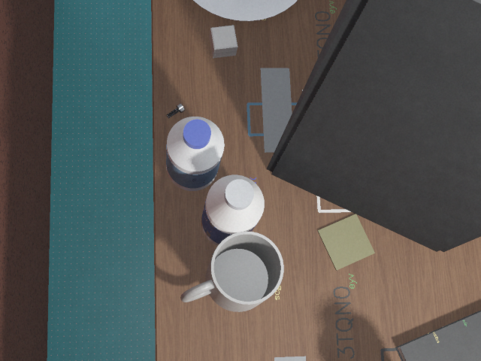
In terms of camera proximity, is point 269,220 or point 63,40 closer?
point 269,220

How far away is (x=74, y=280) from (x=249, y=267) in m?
0.960

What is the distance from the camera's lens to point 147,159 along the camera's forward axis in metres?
1.881

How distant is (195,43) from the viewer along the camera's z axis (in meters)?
0.997

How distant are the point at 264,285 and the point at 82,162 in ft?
3.404

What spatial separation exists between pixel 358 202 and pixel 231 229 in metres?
0.176

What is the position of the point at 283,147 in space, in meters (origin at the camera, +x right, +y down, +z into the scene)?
(0.048, -0.037, 0.862)

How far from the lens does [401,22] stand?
20.47 inches

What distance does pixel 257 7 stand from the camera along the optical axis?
100.6 cm

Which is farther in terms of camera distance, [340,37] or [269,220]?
[269,220]

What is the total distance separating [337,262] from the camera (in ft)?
3.094

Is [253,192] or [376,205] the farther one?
[376,205]

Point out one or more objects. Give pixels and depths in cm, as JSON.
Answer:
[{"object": "mug", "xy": [240, 273], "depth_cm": 92.7}]

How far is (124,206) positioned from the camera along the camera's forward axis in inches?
72.74

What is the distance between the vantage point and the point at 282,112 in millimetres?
987

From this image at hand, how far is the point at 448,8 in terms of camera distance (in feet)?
1.581

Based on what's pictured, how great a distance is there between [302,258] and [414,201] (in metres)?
0.174

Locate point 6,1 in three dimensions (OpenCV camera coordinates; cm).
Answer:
(-40.4, -30.8, 132.7)
